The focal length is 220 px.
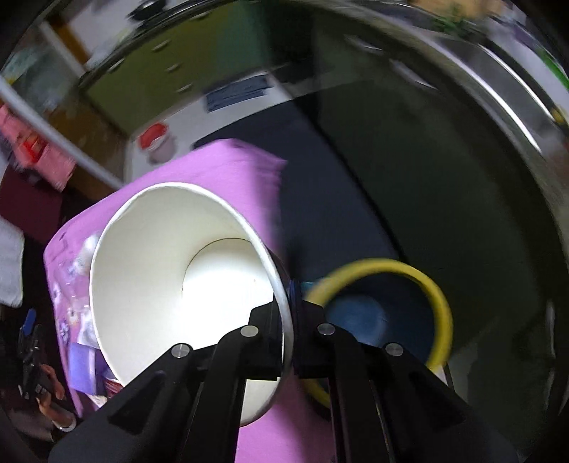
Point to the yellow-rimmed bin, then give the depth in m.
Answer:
(437, 296), 0.253 m

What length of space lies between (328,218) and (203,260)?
90.4cm

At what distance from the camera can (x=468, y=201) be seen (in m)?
0.366

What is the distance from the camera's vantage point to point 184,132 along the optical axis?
1.393 m

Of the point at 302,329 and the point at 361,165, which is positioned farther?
the point at 361,165

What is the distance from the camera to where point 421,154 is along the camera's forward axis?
46.8 cm

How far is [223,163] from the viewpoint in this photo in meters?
0.292

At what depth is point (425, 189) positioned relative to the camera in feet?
1.715

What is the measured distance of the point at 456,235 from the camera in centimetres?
45.3

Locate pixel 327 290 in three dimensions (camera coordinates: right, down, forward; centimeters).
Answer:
(6.0, 7.5, 28.4)

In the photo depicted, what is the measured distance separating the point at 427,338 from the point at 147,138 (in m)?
1.718

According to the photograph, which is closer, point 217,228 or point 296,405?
point 217,228

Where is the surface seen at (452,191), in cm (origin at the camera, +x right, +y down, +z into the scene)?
(41.5, -10.6, 40.9)

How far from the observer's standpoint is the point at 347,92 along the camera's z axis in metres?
0.645

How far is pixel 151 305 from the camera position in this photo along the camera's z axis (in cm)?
14.9

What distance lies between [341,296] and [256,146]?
1128 millimetres

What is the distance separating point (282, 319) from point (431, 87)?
1.658 feet

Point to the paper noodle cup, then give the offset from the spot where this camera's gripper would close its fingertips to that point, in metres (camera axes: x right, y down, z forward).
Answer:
(171,271), offset (-0.093, -0.007, 0.033)
